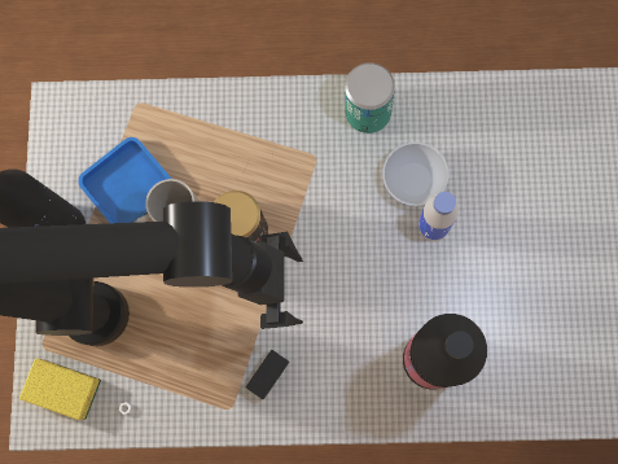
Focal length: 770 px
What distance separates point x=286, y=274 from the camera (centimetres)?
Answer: 119
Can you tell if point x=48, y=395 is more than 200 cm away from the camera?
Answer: No
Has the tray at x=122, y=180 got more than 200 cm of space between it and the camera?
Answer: No
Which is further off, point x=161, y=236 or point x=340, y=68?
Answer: point x=340, y=68
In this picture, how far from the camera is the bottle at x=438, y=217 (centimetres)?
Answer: 107
